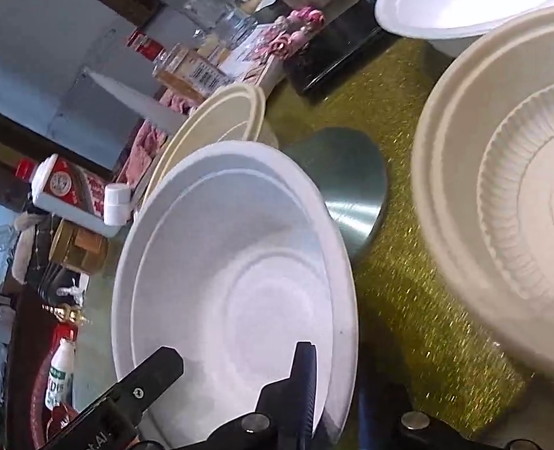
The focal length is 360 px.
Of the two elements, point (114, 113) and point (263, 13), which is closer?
point (263, 13)

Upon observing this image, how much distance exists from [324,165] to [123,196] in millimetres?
324

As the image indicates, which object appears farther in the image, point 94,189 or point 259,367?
point 94,189

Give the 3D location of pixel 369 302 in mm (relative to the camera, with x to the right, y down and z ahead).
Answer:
(47, 39, 175)

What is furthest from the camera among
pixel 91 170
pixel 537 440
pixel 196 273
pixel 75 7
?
pixel 91 170

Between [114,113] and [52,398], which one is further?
[114,113]

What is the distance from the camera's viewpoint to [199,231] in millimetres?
182

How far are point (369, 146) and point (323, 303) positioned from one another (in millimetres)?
110

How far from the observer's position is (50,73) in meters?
1.471

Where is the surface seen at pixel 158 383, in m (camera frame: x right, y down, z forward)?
(-0.062, 0.077, 0.161)

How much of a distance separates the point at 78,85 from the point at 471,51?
193.1 centimetres

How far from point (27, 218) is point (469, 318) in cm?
78.1

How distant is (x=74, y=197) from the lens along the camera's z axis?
0.450 meters

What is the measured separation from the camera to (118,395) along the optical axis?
137 millimetres

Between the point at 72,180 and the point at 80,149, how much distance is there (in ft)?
5.570

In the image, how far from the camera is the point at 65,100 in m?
1.608

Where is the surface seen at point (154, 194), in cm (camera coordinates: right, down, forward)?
(-6.3, -1.6, 17.7)

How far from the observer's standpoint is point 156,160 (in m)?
0.455

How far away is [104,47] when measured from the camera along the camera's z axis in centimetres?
141.5

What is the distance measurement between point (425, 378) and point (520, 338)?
80 millimetres

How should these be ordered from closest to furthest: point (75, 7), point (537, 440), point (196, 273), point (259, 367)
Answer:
1. point (537, 440)
2. point (259, 367)
3. point (196, 273)
4. point (75, 7)

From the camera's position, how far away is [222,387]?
0.172 metres

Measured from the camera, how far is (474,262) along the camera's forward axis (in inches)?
3.67
